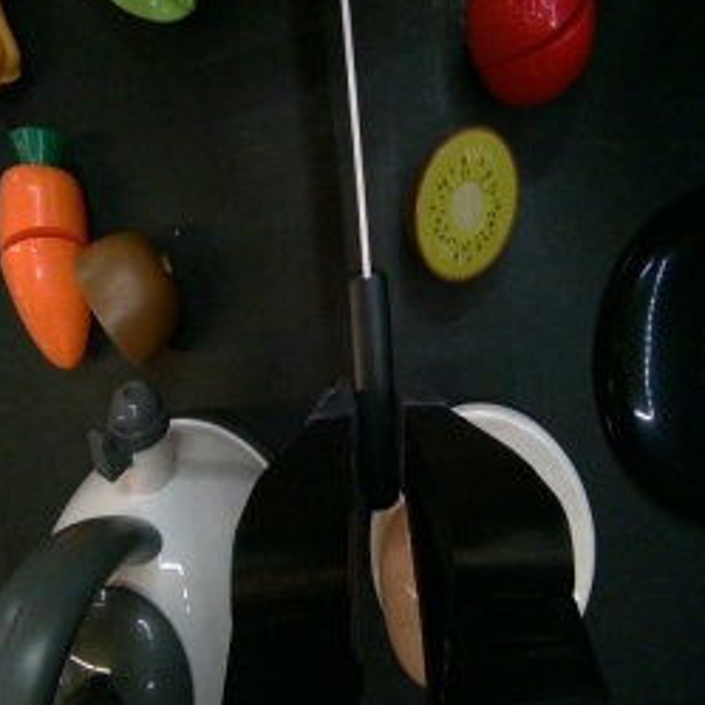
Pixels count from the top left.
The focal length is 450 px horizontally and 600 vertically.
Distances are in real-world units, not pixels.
- Any idea how far point column 638, row 355 is from point column 400, row 222?
- 0.100 m.
- How far does the halved kiwi seen at column 465, row 205 lie from the point of view of this shot?
- 0.154 m.
- How far into the scene is point column 375, row 236, counting from the camera?
- 0.182 m.
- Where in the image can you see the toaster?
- Can't see any toaster.
- Any white plate in view?
- Yes.
